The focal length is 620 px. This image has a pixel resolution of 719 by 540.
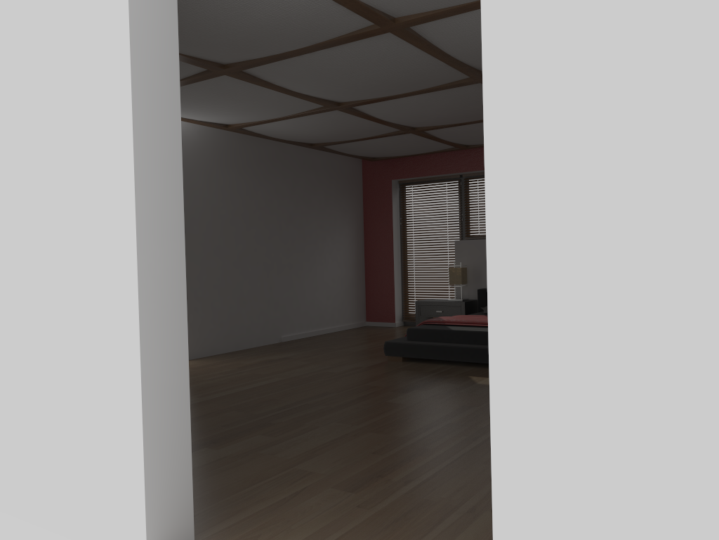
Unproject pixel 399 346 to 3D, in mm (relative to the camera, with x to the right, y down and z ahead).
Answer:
(385, 726, 5935)

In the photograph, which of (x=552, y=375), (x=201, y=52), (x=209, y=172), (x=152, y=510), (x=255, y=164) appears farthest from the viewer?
(x=255, y=164)

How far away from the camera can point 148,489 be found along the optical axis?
2048mm

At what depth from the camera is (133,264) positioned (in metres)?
2.03

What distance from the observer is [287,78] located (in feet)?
15.2

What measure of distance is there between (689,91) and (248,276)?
632 centimetres

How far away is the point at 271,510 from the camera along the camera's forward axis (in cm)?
250

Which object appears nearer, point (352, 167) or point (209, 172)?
point (209, 172)

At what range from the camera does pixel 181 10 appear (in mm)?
3286

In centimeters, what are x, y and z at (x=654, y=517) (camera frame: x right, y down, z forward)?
(56, 47, 119)

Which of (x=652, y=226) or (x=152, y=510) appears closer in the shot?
(x=652, y=226)

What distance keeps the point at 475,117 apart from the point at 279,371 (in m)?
3.07

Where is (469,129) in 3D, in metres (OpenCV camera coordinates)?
(1.18, -1.51, 6.67)

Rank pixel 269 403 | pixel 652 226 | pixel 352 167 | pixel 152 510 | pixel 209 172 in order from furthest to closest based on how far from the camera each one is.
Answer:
1. pixel 352 167
2. pixel 209 172
3. pixel 269 403
4. pixel 152 510
5. pixel 652 226

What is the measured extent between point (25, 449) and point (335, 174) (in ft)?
21.5

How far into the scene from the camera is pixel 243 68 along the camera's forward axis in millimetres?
4403

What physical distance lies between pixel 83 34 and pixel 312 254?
6043 millimetres

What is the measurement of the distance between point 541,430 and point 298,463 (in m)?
2.00

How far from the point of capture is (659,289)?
1170 mm

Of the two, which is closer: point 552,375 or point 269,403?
point 552,375

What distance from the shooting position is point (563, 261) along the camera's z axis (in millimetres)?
1267

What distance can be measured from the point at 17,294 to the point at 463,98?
399 cm

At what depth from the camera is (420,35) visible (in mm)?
3896
